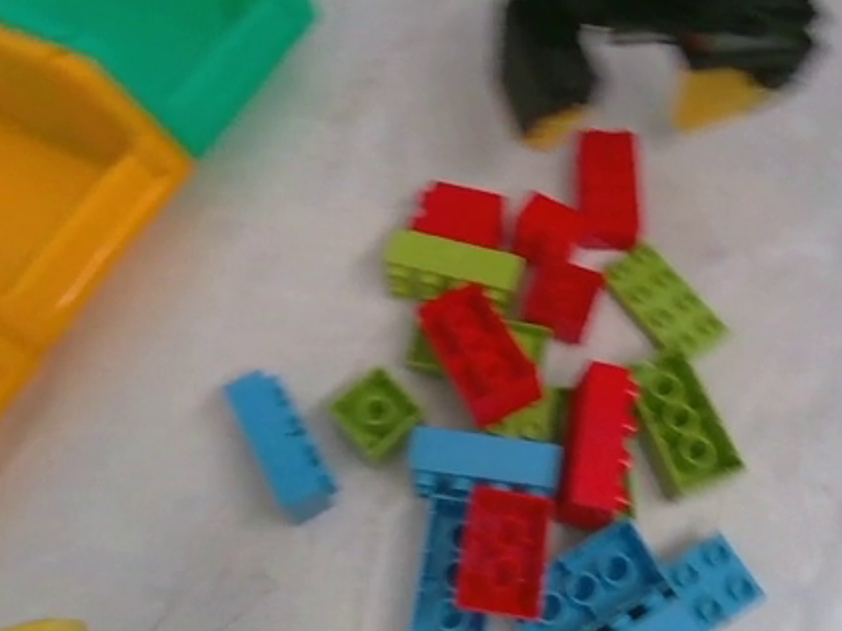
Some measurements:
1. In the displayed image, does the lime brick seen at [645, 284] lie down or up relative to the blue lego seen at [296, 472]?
Up.
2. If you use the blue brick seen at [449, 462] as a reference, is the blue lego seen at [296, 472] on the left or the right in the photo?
Left.
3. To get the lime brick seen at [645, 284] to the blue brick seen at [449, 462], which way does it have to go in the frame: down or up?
Down.
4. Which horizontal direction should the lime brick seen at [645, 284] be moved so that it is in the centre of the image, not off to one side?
Left.
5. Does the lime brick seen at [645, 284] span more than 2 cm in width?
Yes.
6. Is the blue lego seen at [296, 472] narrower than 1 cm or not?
No.
